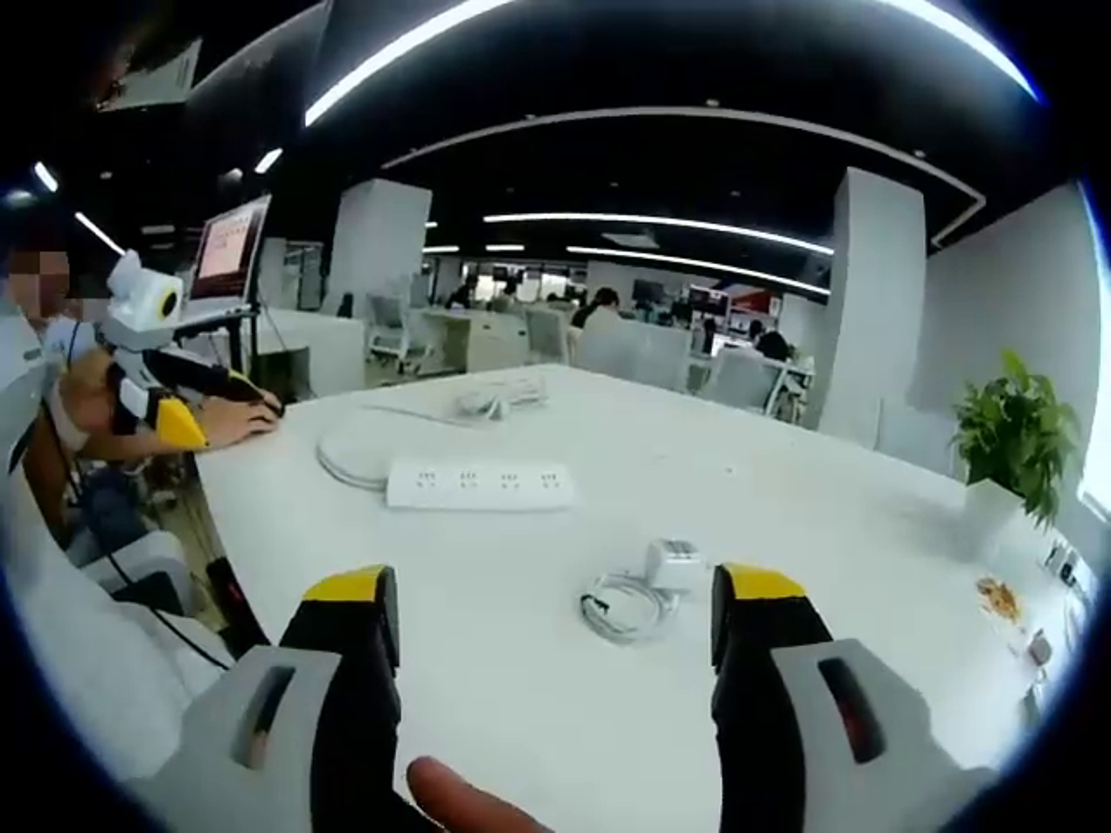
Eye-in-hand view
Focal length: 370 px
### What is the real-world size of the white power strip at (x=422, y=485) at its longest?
7.9 inches.

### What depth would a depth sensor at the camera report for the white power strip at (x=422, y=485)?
14.0 inches.

